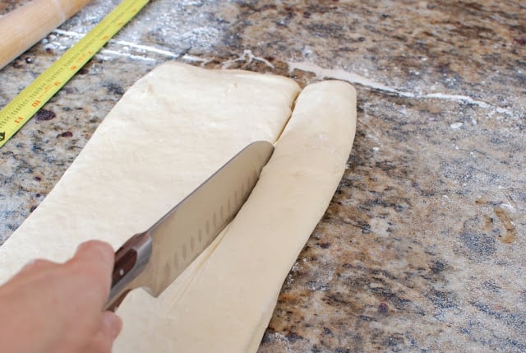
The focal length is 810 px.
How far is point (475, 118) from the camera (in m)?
0.893
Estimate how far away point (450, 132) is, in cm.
87.0
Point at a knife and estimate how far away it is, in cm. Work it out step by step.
Location: (186, 228)
Endpoints: (105, 305), (273, 146)
Size in the image = sqrt((273 - 105)**2 + (305 - 146)**2) = 231 px
Real size ~ 18.4 cm
Depth = focal length * real size / size in the image = 810 * 18.4 / 231 = 64.5 cm
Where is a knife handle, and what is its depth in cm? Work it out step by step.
Location: (128, 267)
Endpoints: (108, 309), (145, 232)
Size in the image = sqrt((145 - 108)**2 + (309 - 232)**2) = 85 px
Real size ~ 5.9 cm
Depth = focal length * real size / size in the image = 810 * 5.9 / 85 = 56.2 cm
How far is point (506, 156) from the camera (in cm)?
84.3
